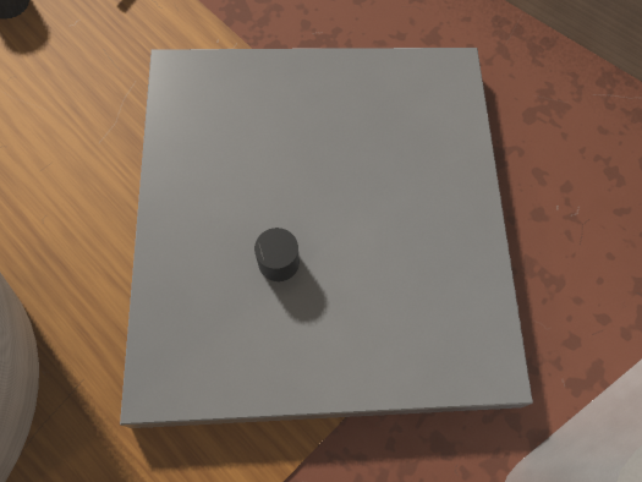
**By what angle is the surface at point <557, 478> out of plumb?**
0°

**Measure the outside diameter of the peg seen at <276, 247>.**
0.7 in

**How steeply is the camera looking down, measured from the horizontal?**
69°

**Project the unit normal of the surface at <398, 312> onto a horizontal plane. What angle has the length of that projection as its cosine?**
90°

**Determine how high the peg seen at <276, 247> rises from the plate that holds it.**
0.7 in

